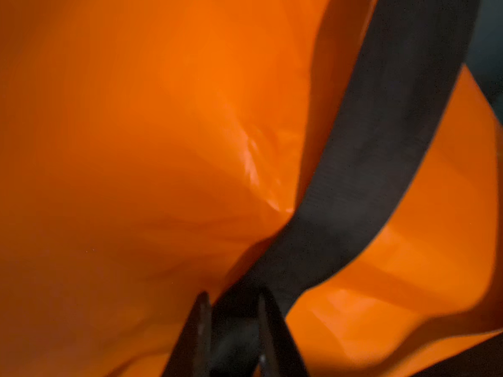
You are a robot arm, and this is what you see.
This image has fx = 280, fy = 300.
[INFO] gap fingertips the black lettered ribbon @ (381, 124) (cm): 7.3
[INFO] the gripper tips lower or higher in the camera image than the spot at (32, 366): higher
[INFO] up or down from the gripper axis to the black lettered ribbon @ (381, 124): up
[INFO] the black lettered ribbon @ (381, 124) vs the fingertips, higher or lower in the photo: higher
